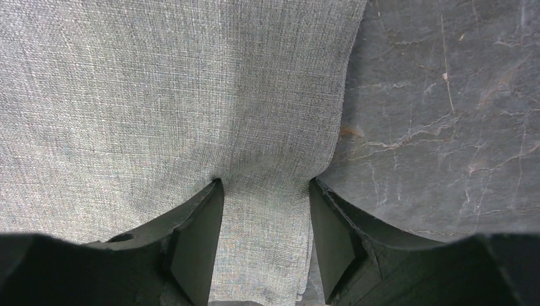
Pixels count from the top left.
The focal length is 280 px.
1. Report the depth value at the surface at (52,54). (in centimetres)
11.6 centimetres.
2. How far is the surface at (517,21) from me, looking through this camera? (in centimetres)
11.6 centimetres.
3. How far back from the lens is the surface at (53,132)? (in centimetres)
13.4 centimetres.
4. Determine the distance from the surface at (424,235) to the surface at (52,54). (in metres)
0.223 metres.
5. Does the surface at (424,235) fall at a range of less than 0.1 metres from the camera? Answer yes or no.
No.
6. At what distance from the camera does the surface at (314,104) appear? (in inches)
5.1 inches.
